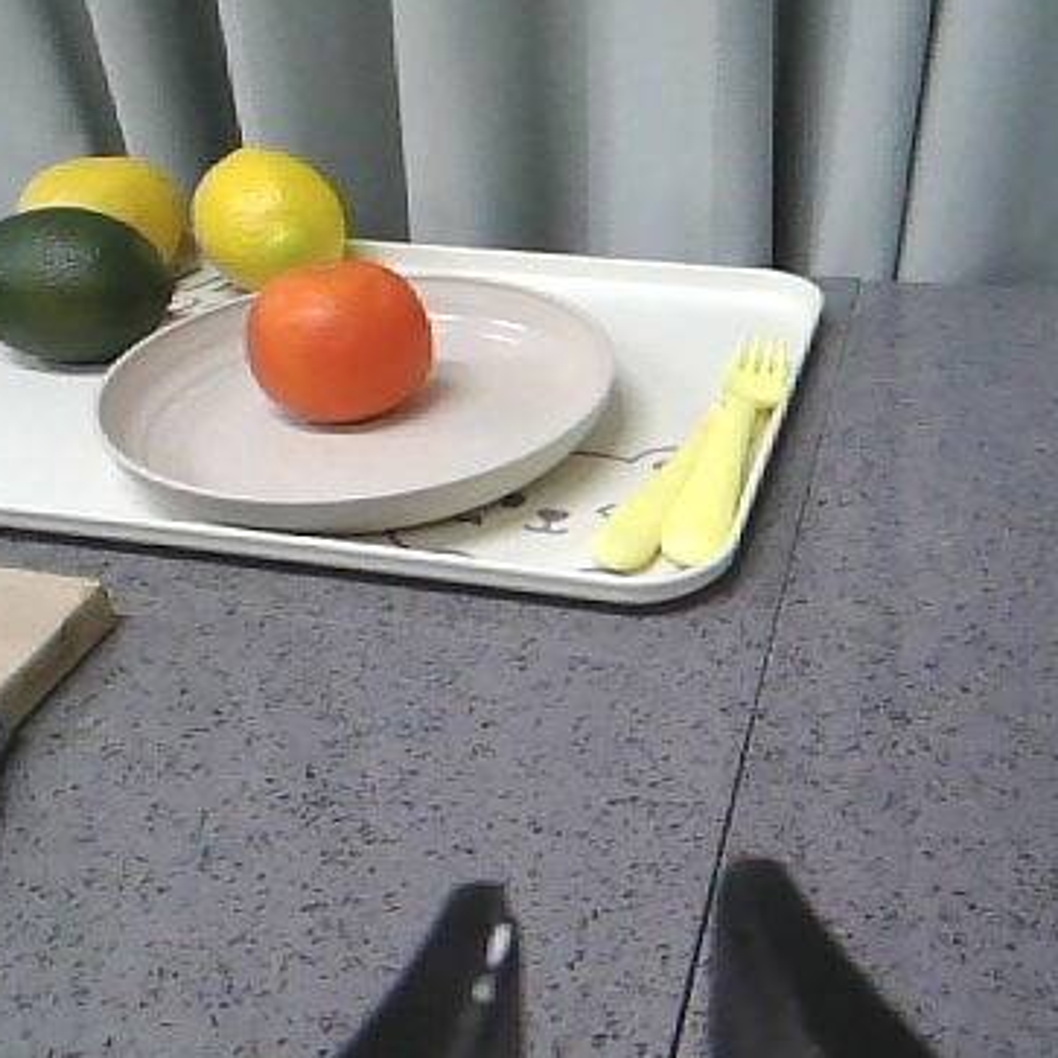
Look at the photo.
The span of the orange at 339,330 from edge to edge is 7.0 centimetres.
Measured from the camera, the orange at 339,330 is 53.3 centimetres away.
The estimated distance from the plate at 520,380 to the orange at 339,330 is 8.6 centimetres.
